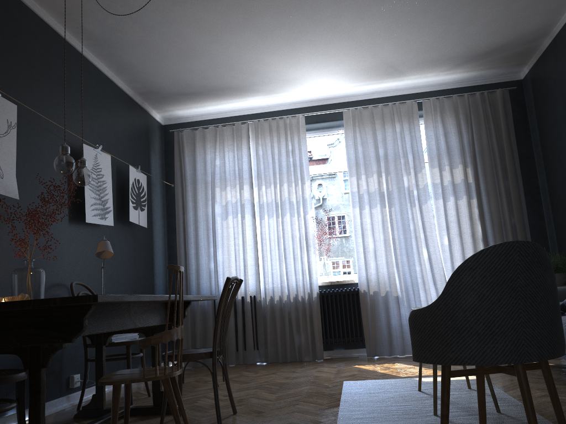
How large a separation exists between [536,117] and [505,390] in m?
3.38

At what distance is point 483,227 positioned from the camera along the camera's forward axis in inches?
204

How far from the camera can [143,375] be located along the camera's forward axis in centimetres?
206

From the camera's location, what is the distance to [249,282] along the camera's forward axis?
554 centimetres

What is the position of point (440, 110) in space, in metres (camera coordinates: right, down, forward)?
(1.76, -1.22, 5.48)

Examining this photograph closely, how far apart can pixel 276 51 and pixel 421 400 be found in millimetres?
3314

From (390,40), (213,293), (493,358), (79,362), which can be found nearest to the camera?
(493,358)

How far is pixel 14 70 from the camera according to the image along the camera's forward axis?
342cm

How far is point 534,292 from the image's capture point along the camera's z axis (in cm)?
186

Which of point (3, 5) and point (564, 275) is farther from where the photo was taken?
point (564, 275)

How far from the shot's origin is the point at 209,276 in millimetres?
5576

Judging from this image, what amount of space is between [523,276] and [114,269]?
3679 mm

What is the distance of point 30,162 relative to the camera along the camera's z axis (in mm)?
3490

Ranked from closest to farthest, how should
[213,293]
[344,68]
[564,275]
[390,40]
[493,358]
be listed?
[493,358]
[564,275]
[390,40]
[344,68]
[213,293]

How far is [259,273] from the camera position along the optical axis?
5.47m

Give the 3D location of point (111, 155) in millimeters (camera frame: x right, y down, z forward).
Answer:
(-1571, -592, 4502)

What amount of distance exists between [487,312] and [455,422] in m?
0.85

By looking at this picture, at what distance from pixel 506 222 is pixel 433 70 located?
180 cm

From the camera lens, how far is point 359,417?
2.63m

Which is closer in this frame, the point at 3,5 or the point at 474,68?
the point at 3,5

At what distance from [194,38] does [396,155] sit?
249 cm

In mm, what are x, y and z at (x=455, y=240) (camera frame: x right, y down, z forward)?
(1829, 219, 5207)
